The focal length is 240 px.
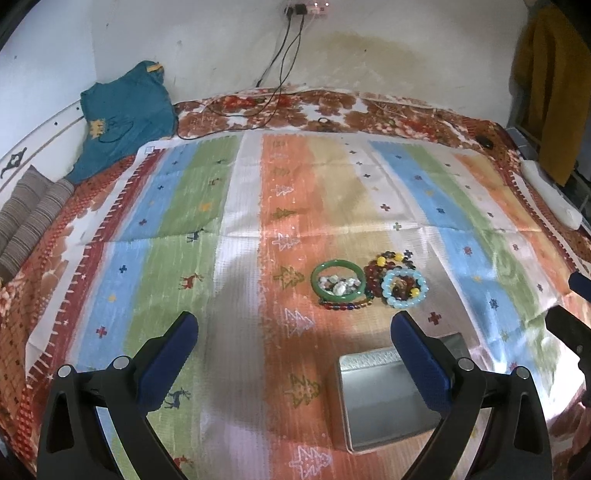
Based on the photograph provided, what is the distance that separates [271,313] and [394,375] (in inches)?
6.49

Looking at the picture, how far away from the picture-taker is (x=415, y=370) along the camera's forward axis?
0.257ft

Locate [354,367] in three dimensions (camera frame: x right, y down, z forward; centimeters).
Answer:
(6.3, 13.5, 22.0)

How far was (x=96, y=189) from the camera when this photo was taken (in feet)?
1.553

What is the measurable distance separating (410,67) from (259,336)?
112.8 centimetres

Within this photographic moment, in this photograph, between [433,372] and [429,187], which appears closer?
[433,372]

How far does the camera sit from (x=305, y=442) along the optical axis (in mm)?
171

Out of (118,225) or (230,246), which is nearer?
(230,246)

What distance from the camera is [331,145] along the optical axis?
2.002ft

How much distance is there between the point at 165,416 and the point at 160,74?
114.2cm

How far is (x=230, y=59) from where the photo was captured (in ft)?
2.389

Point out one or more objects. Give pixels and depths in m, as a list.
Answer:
- striped mat [252, 210]: 0.412 m
- floral bedspread [329, 109]: 0.775 m

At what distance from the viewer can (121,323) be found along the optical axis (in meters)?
0.246

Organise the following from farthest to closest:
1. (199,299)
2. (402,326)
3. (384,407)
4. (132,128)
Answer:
(132,128) → (199,299) → (384,407) → (402,326)

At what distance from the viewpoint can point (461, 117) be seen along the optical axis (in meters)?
0.834

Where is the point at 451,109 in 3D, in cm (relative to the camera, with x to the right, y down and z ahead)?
(76.4, -65.0, 85.0)

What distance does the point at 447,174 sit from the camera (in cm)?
56.3

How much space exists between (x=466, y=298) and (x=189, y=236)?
17.97 inches
